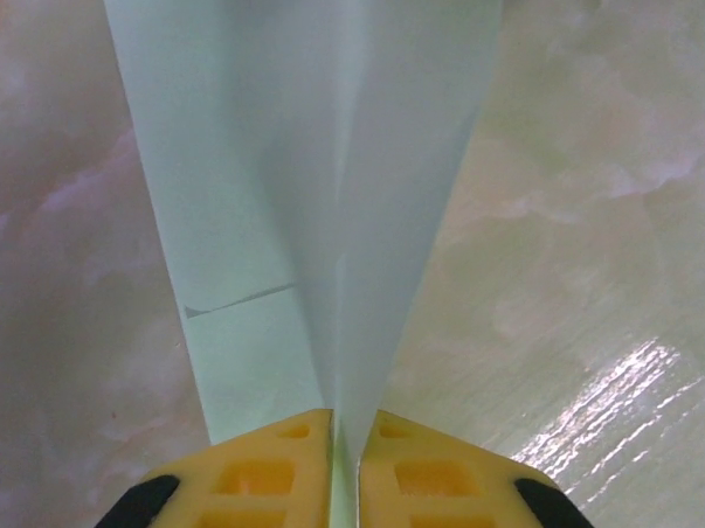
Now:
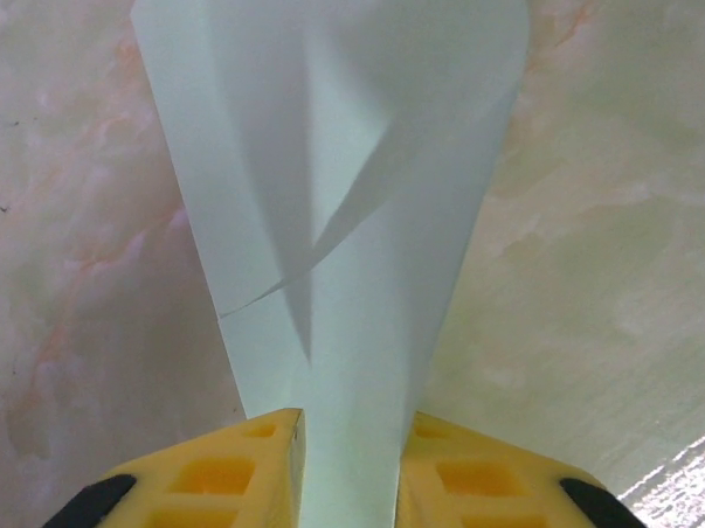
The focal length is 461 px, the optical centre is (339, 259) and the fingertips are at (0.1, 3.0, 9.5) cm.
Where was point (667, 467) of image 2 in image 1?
[530, 456]
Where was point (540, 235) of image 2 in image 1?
[436, 242]
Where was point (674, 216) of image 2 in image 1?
[546, 232]
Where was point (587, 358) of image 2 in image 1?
[469, 358]
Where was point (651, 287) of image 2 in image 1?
[525, 295]
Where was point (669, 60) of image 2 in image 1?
[548, 91]
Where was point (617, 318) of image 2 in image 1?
[496, 322]
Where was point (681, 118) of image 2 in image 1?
[555, 144]
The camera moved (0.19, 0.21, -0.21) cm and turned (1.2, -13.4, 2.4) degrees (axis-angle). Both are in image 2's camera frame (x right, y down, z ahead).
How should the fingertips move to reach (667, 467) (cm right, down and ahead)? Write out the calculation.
In image 1: (530, 456)
Lens distortion: small
Without the rotation = (530, 456) rotated by (-1.2, 13.4, -2.4) degrees = (686, 485)
Disparity in x = 686 - 667 = 19 px
Pixels from centre = 686 - 339 = 347 px
Depth = (focal length * move right - pixels from centre * move ahead) / disparity = (461 * 0.19 - 347 * (-0.21)) / 19 = (87.59 - (-72.87)) / 19 = 160.46 / 19 = 8.4 cm
Right of the camera = (x - centre x) * depth / focal length = (667 - 339) * 8.4 / 461 = 6.0 cm
Down from the camera = (y - centre y) * depth / focal length = (467 - 259) * 8.4 / 461 = 3.8 cm
From the fingertips = (right, down, depth) - fingertips = (6.0, 3.8, 8.4) - (0.1, 3.0, 9.5) = (5.9, 0.8, -1.1) cm
Between the fingers? no
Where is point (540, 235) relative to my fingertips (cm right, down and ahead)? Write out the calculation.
In image 1: (436, 242)
Lens distortion: small, but there's too little parallax to triangulate reliably
Depth ≈ 10.5 cm
Right of the camera = (x - centre x) * depth / focal length = (540 - 339) * 10.5 / 461 = 4.6 cm
Down from the camera = (y - centre y) * depth / focal length = (235 - 259) * 10.5 / 461 = -0.5 cm
From the fingertips = (right, down, depth) - fingertips = (4.6, -0.5, 10.5) - (0.1, 3.0, 9.5) = (4.5, -3.5, 1.0) cm
Between the fingers? no
